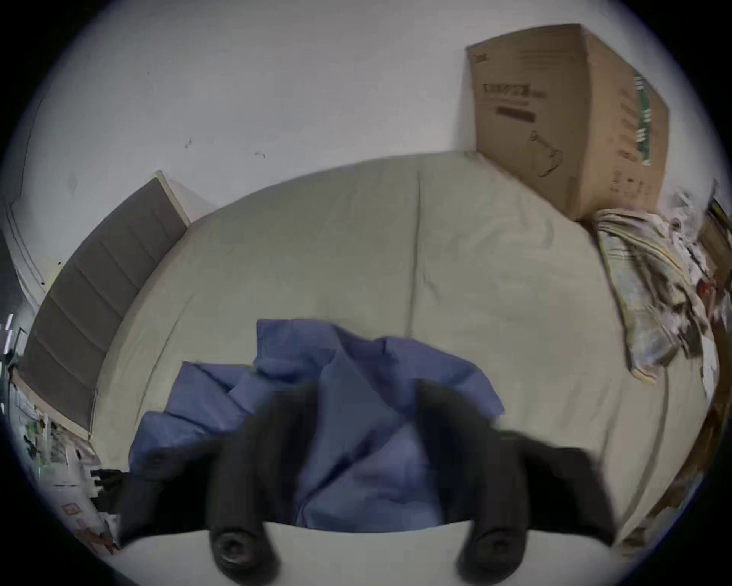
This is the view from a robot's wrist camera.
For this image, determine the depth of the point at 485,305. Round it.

25 cm

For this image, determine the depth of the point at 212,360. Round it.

28 cm

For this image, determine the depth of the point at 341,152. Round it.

76 cm

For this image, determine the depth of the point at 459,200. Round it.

44 cm

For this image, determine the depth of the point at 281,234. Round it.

48 cm

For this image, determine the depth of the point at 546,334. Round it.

20 cm

